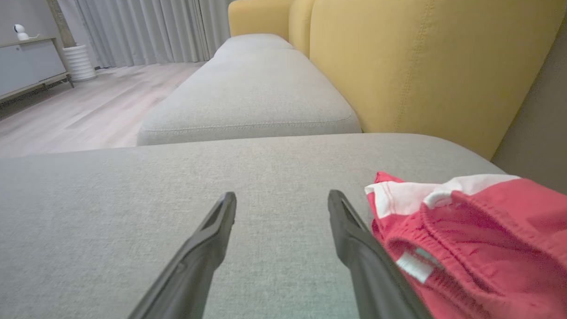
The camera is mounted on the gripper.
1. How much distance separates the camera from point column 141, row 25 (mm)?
about 3118 millimeters
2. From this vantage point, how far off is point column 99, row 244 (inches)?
about 7.2 inches
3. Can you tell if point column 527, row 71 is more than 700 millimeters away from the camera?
no
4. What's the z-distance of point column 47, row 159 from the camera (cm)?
about 33.6 centimeters
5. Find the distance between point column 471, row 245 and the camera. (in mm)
about 143 millimeters
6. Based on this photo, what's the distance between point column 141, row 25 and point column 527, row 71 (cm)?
about 392.7 centimeters
